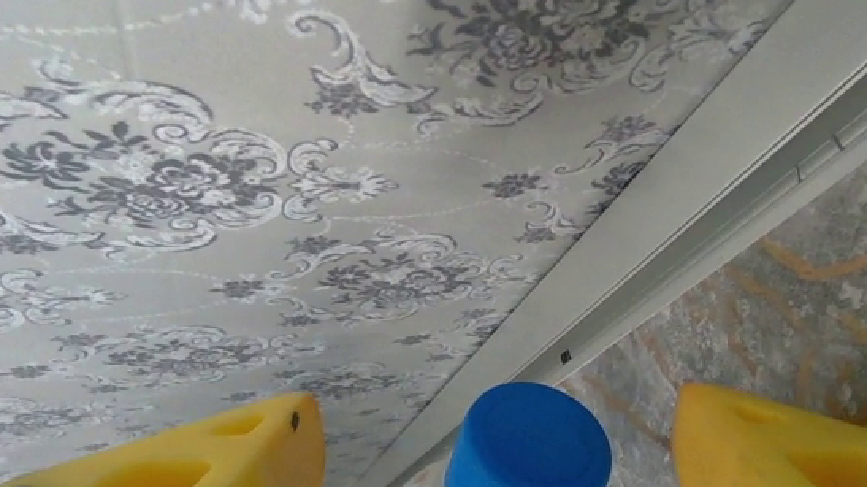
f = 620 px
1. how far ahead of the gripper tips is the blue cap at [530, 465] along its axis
For the fingertips to be even with the blue cap at [530, 465], the arm must advance 0.6 centimeters.
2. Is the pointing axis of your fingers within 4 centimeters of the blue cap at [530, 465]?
Yes
